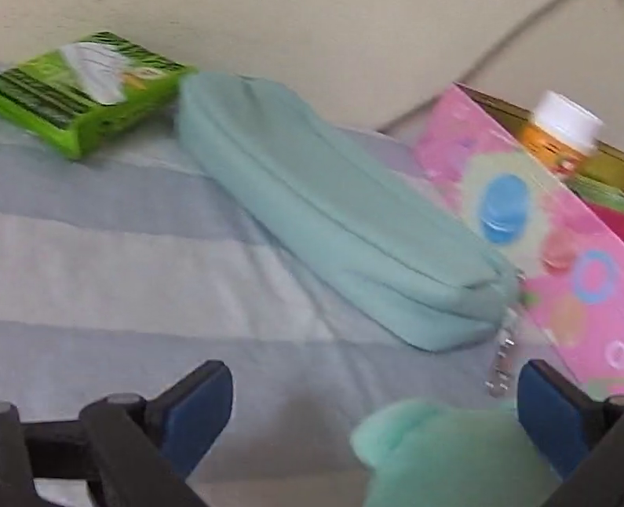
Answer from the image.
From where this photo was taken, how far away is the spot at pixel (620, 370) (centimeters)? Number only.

26.4

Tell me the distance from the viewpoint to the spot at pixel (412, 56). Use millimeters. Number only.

466

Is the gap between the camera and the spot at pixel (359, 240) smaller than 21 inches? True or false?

true

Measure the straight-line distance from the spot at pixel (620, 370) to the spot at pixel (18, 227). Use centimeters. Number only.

29.0

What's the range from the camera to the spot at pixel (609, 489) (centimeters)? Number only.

6.8

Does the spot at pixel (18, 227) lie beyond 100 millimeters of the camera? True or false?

true

